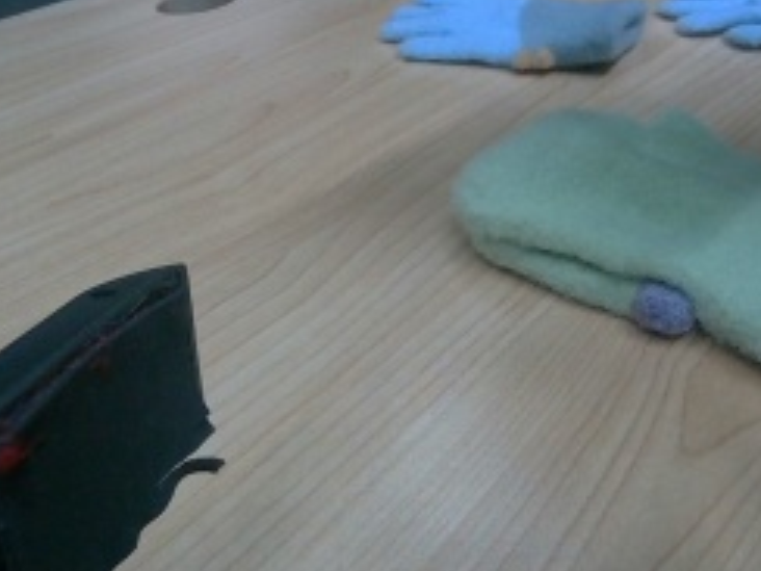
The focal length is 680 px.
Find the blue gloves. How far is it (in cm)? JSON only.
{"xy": [519, 26], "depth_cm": 32.4}
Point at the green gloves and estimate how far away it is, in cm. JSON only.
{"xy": [672, 232], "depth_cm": 17.8}
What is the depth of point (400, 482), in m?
0.147
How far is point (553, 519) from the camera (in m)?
0.138
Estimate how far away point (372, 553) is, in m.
0.135
